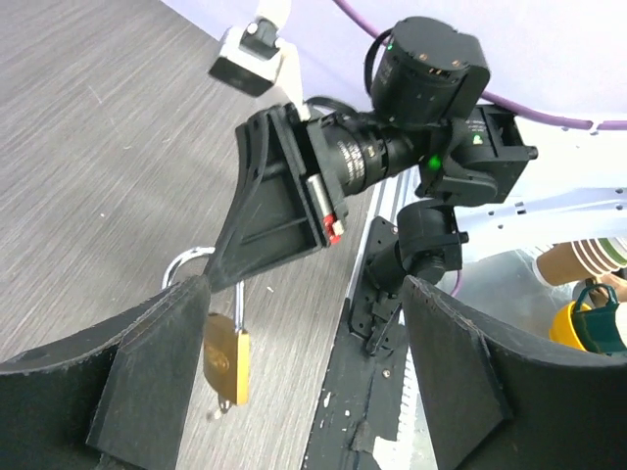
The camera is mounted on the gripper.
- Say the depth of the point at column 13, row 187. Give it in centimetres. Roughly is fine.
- Its depth is about 36 cm.
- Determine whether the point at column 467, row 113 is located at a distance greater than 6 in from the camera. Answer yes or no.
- Yes.
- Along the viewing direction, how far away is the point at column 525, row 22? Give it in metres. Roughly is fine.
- Around 0.53 m.
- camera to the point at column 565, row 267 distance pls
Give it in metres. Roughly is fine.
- Depth: 0.70 m.
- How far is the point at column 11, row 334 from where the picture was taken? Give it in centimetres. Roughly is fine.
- Its depth is about 31 cm.
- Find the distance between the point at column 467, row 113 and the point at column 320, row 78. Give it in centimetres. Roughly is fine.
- Best guess: 45 cm.
